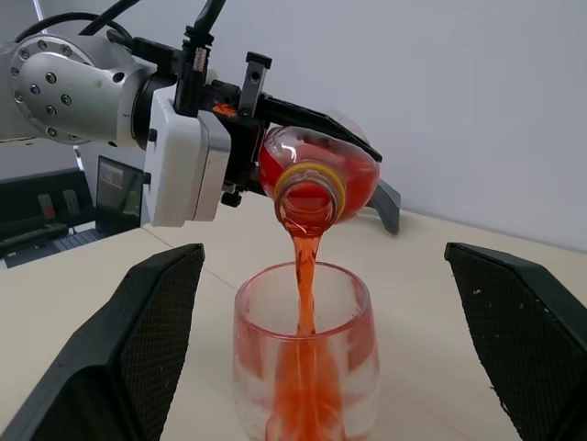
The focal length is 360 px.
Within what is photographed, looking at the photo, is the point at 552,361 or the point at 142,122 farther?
the point at 142,122

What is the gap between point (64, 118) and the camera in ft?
0.712

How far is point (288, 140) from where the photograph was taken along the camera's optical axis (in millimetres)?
169

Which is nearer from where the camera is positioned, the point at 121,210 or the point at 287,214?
the point at 287,214

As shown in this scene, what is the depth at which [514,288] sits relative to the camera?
2.85 inches

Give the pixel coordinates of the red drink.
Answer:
[302,271]

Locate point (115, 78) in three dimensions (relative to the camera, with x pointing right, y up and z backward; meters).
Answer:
(-0.101, 0.083, -0.207)

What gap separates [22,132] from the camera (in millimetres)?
227

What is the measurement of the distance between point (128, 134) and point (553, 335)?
228mm

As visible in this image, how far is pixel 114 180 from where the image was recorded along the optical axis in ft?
3.099

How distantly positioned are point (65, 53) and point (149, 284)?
0.660 ft

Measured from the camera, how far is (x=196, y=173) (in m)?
0.161

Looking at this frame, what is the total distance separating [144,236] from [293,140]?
0.633 meters

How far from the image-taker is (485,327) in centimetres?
8.4

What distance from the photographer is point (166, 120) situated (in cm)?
14.9

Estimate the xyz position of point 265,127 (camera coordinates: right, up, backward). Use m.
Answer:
(-0.014, 0.052, -0.200)

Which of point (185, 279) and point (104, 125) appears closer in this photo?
point (185, 279)
